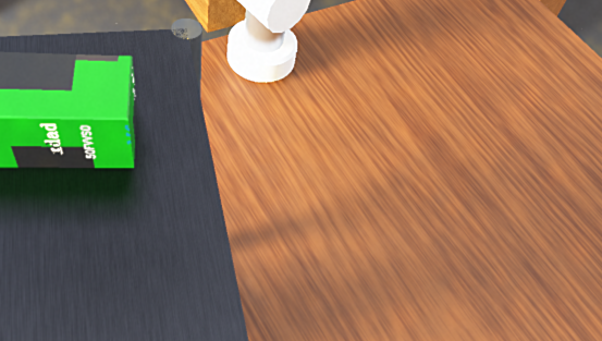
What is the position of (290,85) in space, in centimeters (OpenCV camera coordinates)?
(-1.3, -10.4, 80.0)

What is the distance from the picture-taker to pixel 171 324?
0.291 meters

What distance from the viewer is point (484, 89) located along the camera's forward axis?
84.7 cm

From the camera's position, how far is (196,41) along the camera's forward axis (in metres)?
0.412

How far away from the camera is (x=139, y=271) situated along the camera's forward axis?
305mm

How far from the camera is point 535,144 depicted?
31.49 inches

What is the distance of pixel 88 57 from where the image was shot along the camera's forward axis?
13.02 inches

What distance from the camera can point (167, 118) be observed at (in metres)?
0.365

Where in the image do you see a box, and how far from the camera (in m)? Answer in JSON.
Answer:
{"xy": [14, 109], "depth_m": 0.303}

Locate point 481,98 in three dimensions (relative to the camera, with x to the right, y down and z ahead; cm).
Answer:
(23.3, -9.2, 83.6)

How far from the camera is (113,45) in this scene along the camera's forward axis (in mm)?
394
